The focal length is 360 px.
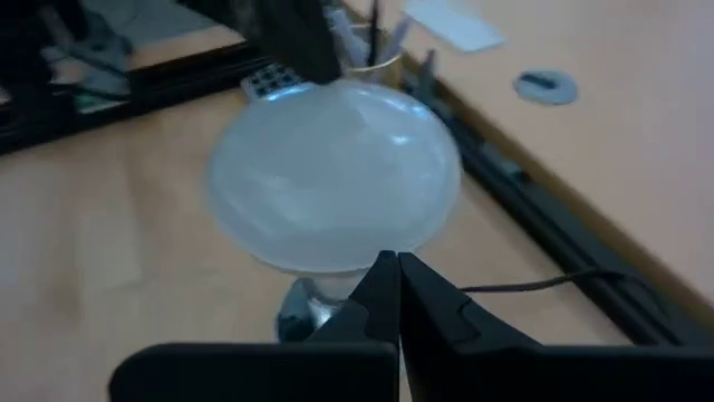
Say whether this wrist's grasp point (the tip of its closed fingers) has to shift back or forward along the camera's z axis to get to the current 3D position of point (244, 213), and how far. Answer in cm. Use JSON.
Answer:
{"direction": "forward", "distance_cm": 2.2}

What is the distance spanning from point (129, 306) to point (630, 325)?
362 millimetres

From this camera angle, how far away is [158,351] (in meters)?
0.035

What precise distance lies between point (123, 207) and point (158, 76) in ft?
0.643

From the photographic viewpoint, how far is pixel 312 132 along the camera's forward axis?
14.3 cm

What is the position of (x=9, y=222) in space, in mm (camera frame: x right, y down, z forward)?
(-322, 19, 329)

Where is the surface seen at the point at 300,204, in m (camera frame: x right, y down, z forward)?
(-0.022, 0.001, 0.133)

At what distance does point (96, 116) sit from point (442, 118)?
0.384 meters

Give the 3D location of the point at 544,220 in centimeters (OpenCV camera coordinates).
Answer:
(15.1, 1.5, 29.7)

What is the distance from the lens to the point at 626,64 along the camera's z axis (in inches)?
18.43

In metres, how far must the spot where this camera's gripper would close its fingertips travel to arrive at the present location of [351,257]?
0.021

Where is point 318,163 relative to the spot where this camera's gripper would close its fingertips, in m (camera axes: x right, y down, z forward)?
(-0.027, -0.033, 0.028)

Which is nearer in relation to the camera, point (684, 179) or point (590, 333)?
point (590, 333)

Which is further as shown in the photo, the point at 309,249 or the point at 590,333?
the point at 590,333

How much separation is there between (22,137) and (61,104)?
0.054 m

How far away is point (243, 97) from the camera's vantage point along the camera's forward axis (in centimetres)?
44.1

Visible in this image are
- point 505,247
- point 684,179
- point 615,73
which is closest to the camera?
point 505,247

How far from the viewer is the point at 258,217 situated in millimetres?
130

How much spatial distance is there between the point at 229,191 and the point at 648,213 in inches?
13.91

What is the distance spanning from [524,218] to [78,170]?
436mm

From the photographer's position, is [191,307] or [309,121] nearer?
[309,121]

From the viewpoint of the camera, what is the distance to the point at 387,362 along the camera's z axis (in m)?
0.035

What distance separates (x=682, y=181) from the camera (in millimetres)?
339

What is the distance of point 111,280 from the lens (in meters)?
0.289

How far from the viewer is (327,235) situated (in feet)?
0.421

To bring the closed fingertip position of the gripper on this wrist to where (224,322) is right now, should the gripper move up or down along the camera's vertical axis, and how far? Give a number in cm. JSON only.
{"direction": "down", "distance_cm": 6.9}

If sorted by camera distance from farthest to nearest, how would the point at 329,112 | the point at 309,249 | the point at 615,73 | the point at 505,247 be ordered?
the point at 615,73 → the point at 505,247 → the point at 329,112 → the point at 309,249
